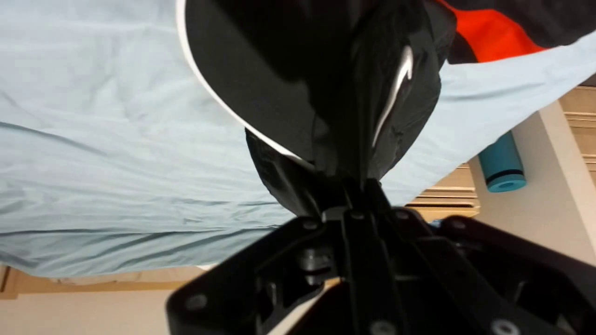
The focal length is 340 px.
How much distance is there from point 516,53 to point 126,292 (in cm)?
167.6

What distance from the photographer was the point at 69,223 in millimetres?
1103

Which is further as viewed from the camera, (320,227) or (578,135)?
(578,135)

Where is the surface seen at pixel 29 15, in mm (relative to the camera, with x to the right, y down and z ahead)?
(-302, -172, 381)

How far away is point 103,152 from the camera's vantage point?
2.247 ft

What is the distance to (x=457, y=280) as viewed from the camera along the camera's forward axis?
0.284ft

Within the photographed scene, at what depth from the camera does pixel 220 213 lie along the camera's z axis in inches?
42.25

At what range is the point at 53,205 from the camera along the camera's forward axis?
3.141 ft

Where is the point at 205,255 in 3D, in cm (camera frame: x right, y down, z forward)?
(-35.1, 32.3, 127.4)

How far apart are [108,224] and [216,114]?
0.80 metres

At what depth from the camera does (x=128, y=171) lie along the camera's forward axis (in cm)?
77.1

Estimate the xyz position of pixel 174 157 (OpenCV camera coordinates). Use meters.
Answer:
(-0.263, -0.024, 0.718)

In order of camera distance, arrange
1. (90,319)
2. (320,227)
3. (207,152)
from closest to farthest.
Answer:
(320,227) → (207,152) → (90,319)

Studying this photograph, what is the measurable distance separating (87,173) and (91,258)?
24.28 inches

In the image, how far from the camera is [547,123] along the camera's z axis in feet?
5.36

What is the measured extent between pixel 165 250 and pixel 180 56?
3.256 ft

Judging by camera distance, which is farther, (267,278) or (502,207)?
(502,207)

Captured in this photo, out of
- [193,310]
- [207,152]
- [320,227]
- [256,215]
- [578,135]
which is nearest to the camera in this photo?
[193,310]

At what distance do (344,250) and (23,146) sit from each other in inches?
30.15

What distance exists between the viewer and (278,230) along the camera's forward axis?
11.8cm

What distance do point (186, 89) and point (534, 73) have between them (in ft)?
1.67

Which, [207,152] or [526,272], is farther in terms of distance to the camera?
[207,152]

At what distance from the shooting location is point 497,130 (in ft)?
2.18
